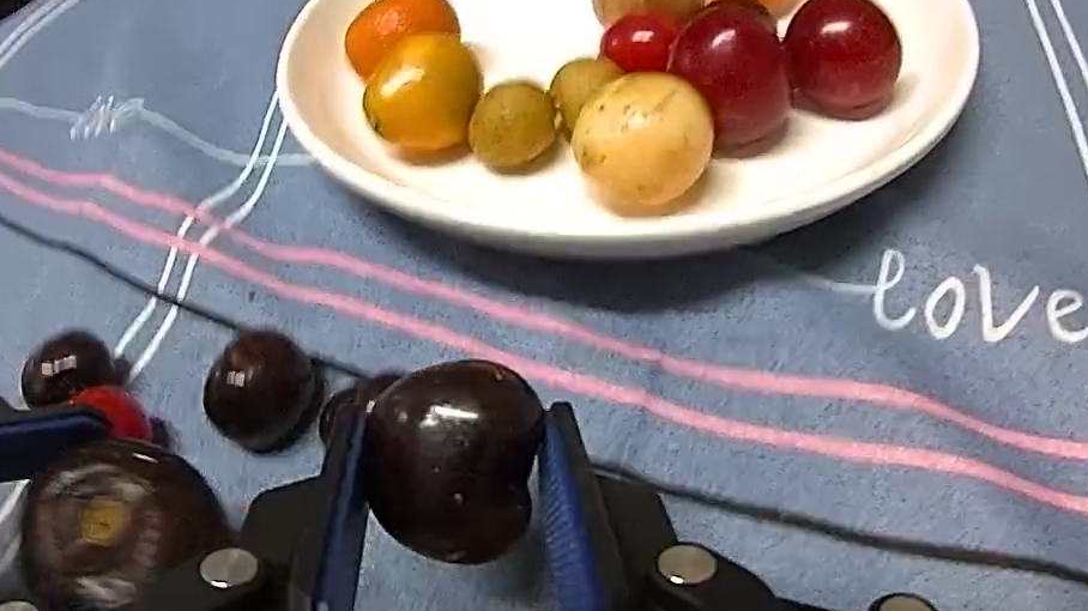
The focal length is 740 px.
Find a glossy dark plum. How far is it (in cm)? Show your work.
Position in the image: (453, 459)
Edge pixels: (366, 446), (531, 472)
Size in pixels = √((531 - 366)² + (472 - 446)²) = 167 px
Physical size ≈ 2.6 cm
Distance = focal length · physical size / size in pixels = 740 · 2.6 / 167 = 11.5 cm
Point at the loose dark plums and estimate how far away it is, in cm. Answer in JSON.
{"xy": [261, 387], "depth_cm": 17.8}
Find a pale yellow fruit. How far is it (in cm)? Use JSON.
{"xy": [641, 141], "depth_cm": 18.5}
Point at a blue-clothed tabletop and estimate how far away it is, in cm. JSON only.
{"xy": [888, 537], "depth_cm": 12.9}
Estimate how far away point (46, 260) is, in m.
0.271
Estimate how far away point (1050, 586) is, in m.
0.105
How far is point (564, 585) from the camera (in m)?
0.087
